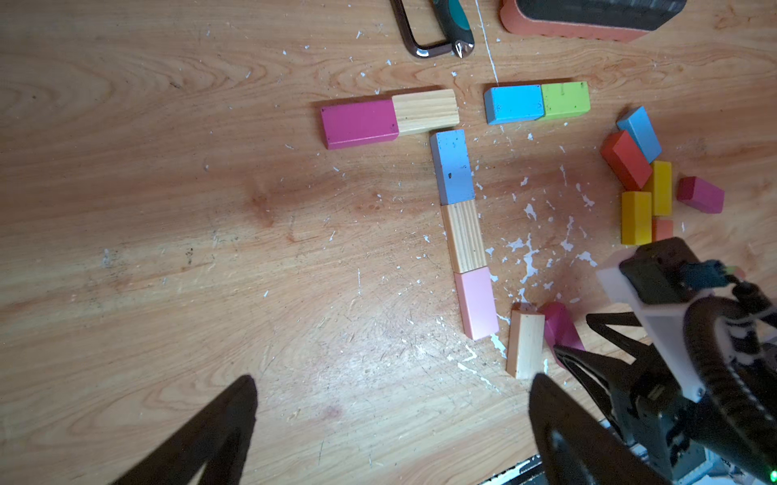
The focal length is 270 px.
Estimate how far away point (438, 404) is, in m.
0.256
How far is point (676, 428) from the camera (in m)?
0.199
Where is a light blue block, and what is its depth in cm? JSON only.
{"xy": [514, 103], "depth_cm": 26.2}
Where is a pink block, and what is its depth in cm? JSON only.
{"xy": [473, 281], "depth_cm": 25.0}
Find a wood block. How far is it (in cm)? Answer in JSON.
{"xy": [459, 214], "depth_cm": 24.7}
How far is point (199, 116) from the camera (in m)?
0.201
